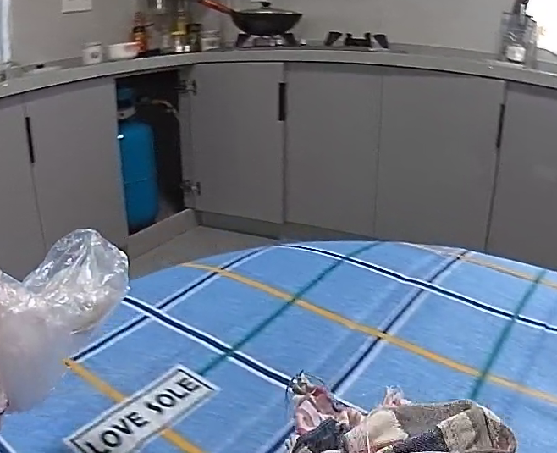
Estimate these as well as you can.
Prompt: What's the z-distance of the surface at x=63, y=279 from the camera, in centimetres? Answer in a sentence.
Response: From the viewpoint of this photo, the surface at x=63, y=279 is 20.1 cm away.

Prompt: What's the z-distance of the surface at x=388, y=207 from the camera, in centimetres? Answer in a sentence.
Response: The estimated depth of the surface at x=388, y=207 from the camera is 192.6 cm.

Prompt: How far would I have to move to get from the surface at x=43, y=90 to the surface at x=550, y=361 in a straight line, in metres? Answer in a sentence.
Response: The distance of the surface at x=43, y=90 from the surface at x=550, y=361 is about 1.639 m.

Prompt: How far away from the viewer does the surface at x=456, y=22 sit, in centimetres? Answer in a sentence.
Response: Relative to the camera, the surface at x=456, y=22 sits at a depth of 210.2 cm.

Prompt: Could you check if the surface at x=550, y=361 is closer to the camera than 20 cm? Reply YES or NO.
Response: NO.

